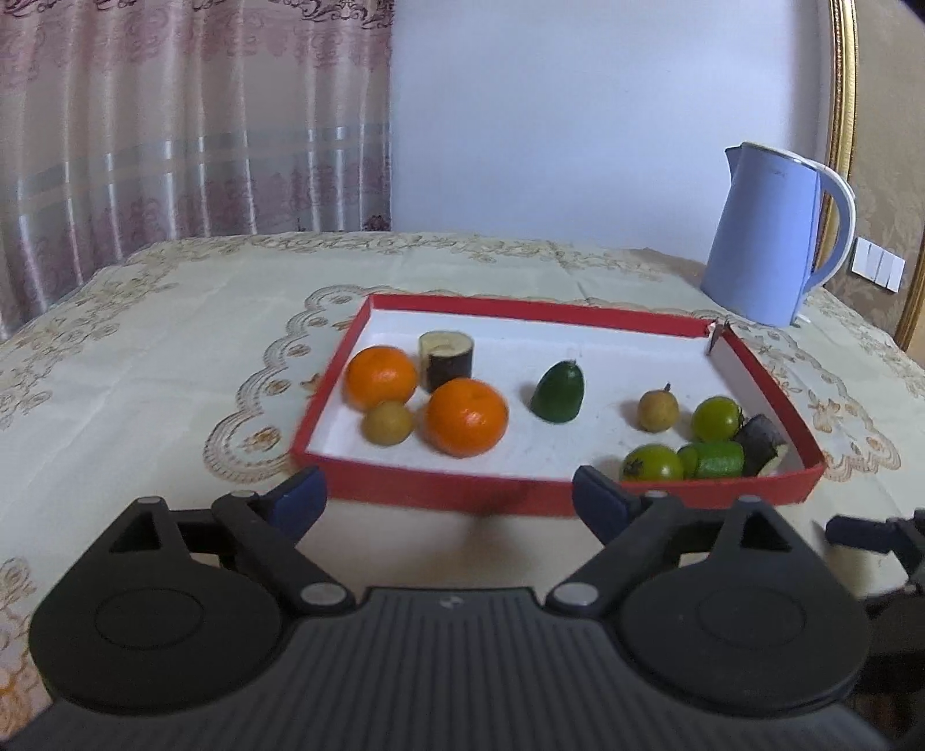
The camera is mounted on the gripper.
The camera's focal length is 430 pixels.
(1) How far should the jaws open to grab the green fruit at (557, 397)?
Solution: 0.030 meters
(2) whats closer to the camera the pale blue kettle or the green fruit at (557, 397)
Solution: The green fruit
